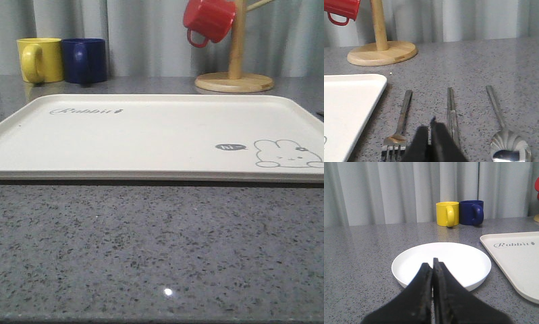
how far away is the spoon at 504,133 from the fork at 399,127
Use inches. From the fork at 399,127 to the spoon at 504,133 it is 4.6 inches.
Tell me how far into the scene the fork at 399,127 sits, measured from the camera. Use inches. Relative to the camera, the fork at 399,127 sits at a depth of 12.7 inches.
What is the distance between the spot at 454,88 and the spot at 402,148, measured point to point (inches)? A straight line from the spot at 454,88 to the spot at 402,148 would be 6.9 inches long.
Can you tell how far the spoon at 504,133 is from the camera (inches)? The distance between the lens and the spoon at 504,133 is 11.5 inches.
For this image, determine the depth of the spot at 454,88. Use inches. The spot at 454,88 has a depth from the camera of 16.5 inches.
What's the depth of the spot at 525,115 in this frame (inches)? In this image, the depth of the spot at 525,115 is roughly 13.2 inches.
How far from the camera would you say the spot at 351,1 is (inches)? Looking through the camera, the spot at 351,1 is about 19.9 inches away.
